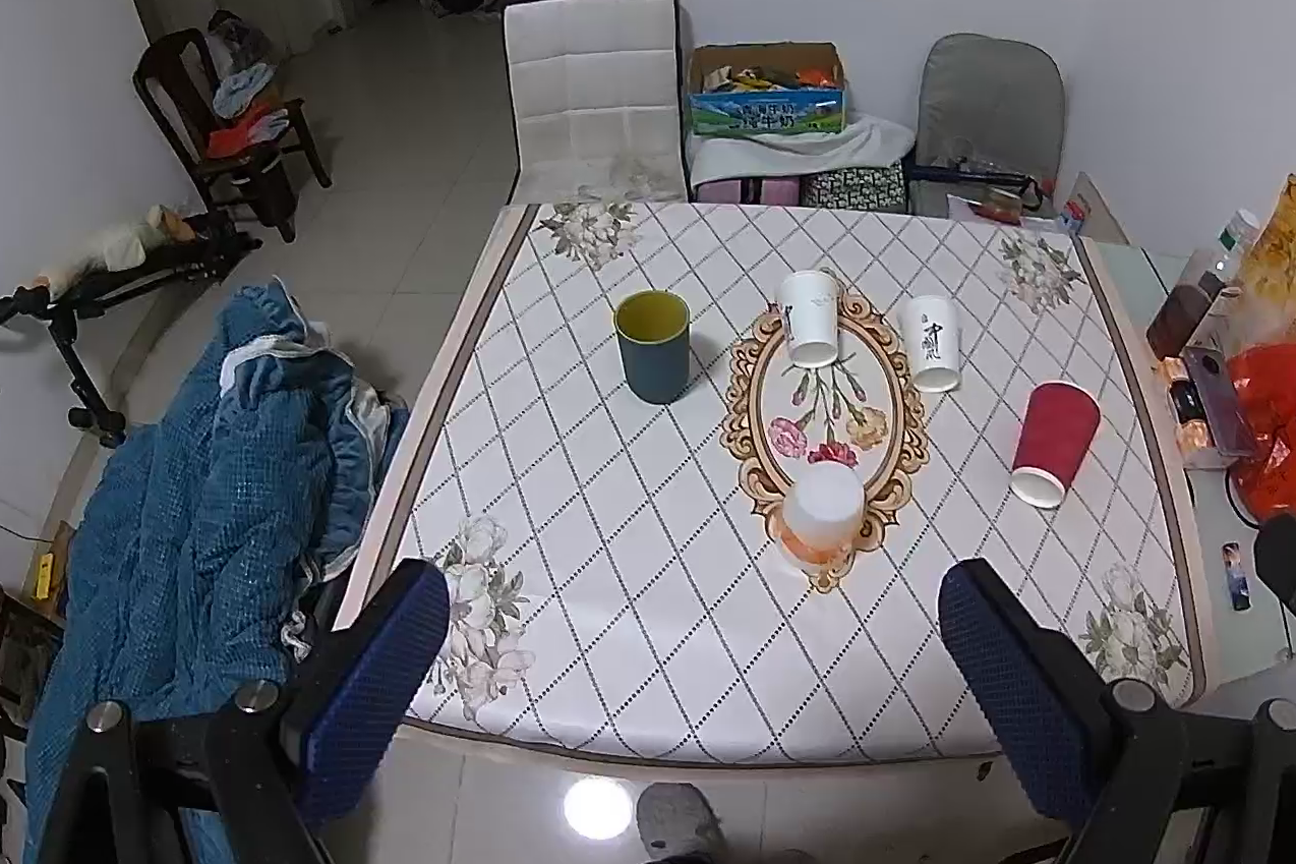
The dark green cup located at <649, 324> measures 6cm across.
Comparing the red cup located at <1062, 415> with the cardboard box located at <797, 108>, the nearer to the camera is the red cup.
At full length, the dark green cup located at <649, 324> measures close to 12cm.
